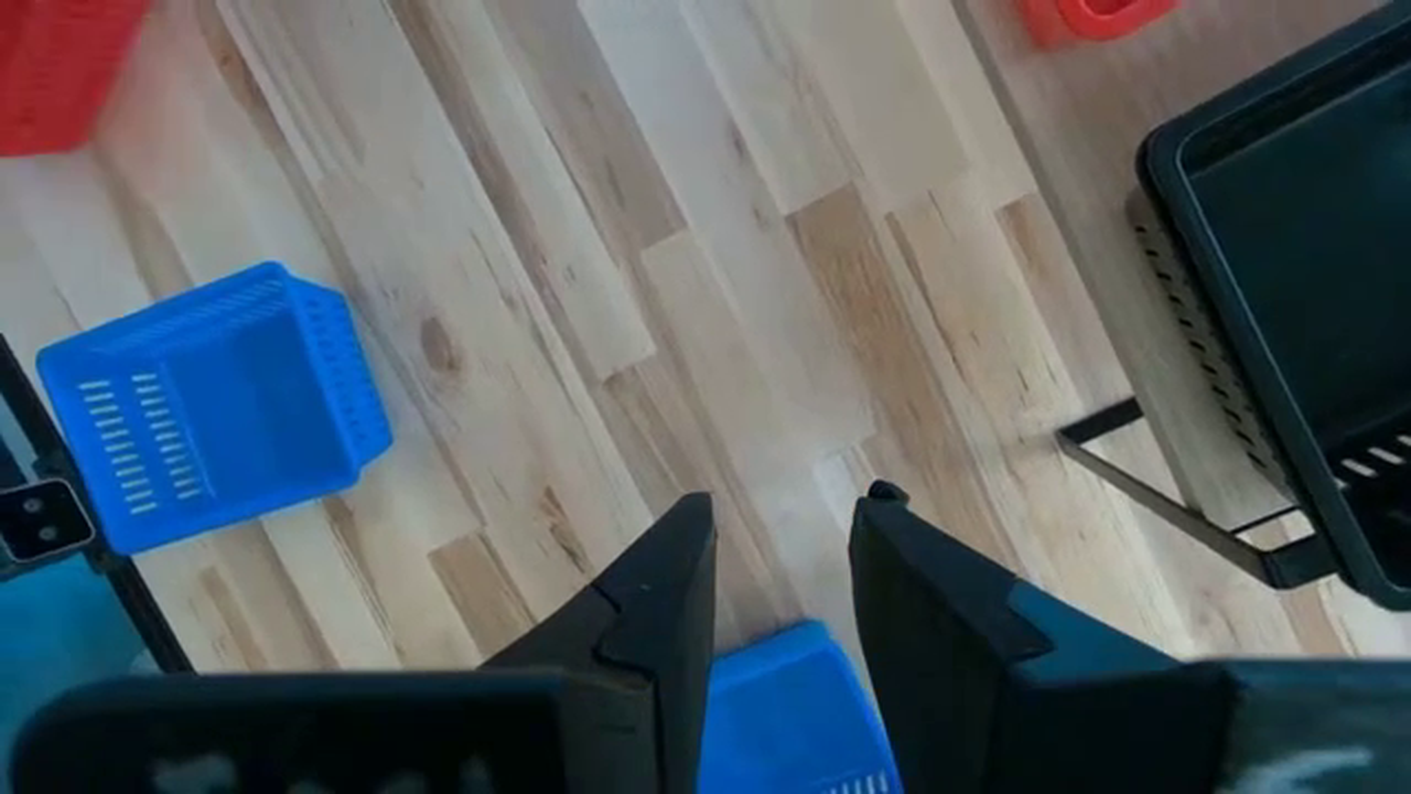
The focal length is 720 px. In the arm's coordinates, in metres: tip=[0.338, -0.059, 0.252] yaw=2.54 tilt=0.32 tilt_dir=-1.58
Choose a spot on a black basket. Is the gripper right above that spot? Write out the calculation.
Black basket: at (1271, 206)
Going straight down, the gripper lands at: (830, 387)
Offset right in the image ≈ 0.121 m
Offset up in the image ≈ 0.062 m
Image right, in the arm's axes = (cos(yaw), sin(yaw)) = (cos(2.54), sin(2.54)) = (-0.824, 0.566)
Image up, in the arm's axes = (-sin(yaw), cos(yaw)) = (-0.566, -0.824)
Move = offset right × image right + offset up × image up = 0.121 × (-0.824, 0.566) + 0.062 × (-0.566, -0.824) = (-0.135, 0.017) m
Target = tip + move = (0.338, -0.059) + (-0.135, 0.017) = (0.203, -0.042) m
Length of the move = √((-0.135)² + 0.017²) = 0.136 m
Lined up (within 0.02 m)? 0.136 ≥ 0.02, so no
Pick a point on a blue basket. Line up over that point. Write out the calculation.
Blue basket: at (217, 404)
Going straight down, the gripper lands at: (830, 387)
Offset right in the image ≈ -0.352 m
Offset up in the image ≈ -0.014 m
Image right, in the arm's axes = (cos(yaw), sin(yaw)) = (cos(2.54), sin(2.54)) = (-0.824, 0.566)
Image up, in the arm's axes = (-sin(yaw), cos(yaw)) = (-0.566, -0.824)
Move = offset right × image right + offset up × image up = -0.352 × (-0.824, 0.566) + (-0.014) × (-0.566, -0.824) = (0.298, -0.188) m
Target = tip + move = (0.338, -0.059) + (0.298, -0.188) = (0.636, -0.247) m
Length of the move = √(0.298² + (-0.188)²) = 0.352 m
Lined up already (within 0.02 m)? 0.352 ≥ 0.02, so no
